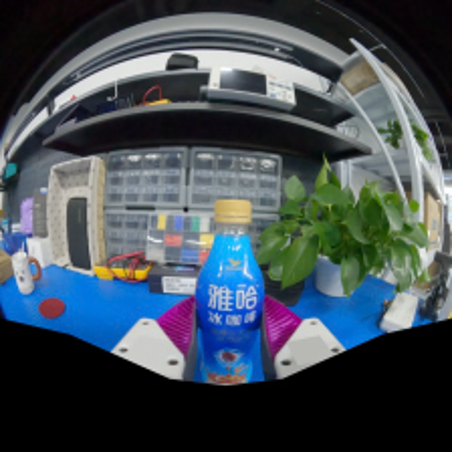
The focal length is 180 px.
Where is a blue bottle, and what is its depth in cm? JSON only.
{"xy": [233, 303], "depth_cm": 10.5}
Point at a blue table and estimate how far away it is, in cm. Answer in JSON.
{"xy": [91, 319], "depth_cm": 21.7}
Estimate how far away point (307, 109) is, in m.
0.577
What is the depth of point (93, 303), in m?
0.269
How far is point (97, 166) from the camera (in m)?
0.386
